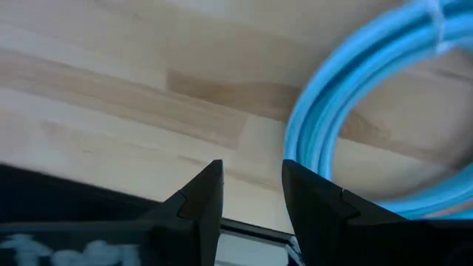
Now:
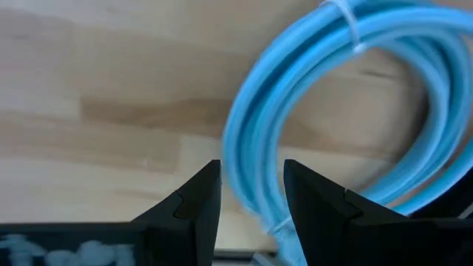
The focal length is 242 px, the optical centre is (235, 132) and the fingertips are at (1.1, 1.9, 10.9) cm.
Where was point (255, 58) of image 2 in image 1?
[329, 52]
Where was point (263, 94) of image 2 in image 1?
[332, 85]
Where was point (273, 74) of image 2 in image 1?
[344, 68]
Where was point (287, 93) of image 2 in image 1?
[356, 88]
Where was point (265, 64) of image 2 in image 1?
[337, 59]
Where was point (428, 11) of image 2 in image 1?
out of view
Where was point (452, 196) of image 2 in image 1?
out of view
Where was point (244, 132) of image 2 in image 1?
[308, 119]
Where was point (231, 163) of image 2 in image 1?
[291, 147]
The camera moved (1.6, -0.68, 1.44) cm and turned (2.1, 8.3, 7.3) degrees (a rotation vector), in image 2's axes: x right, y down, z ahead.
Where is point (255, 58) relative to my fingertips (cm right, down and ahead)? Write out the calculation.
Same point in image 1: (329, 52)
Lens distortion: small
With the camera's turn undone = (329, 52) rotated by (-2.1, -8.3, -7.3) degrees = (280, 56)
Shift in x = 280 - 255 = 25 px
Pixels from centre = 280 - 235 = 45 px
Depth = (focal length · move right - pixels from centre · move ahead) / shift = (242 · 1.6 - 45 · 1.44) / 25 = (387.2 - 64.8) / 25 = 322.4 / 25 = 12.9 cm
Right of the camera = (x - centre x) · depth / focal length = (255 - 235) · 12.9 / 242 = 1.1 cm
Down from the camera = (y - centre y) · depth / focal length = (58 - 132) · 12.9 / 242 = -3.9 cm
Offset = (right, down, depth) - fingertips = (1.1, -3.9, 12.9) - (1.1, 1.9, 10.9) = (0.0, -5.8, 2.0) cm
Between the fingers? no
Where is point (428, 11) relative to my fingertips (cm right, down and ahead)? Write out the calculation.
Same point in image 1: out of view, so can't triangulate
Depth ≈ 10.1 cm
Right of the camera ≈ 8.2 cm
Down from the camera ≈ -5.1 cm
Offset = (right, down, depth) - fingertips = (8.2, -5.1, 10.1) - (1.1, 1.9, 10.9) = (7.1, -7.0, -0.8) cm
Between the fingers? no
